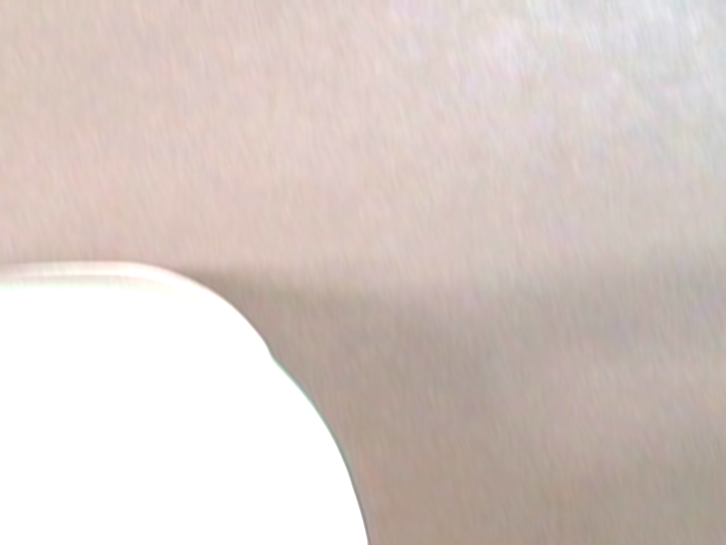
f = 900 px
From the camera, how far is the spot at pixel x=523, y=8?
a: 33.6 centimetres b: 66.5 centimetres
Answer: a
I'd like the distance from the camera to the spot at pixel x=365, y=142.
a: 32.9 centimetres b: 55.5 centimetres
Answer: a
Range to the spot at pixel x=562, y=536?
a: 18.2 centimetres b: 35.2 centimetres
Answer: b
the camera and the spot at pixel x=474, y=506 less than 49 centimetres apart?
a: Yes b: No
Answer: a
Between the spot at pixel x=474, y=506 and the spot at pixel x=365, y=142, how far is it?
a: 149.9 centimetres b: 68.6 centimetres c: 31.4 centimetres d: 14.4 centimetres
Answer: d
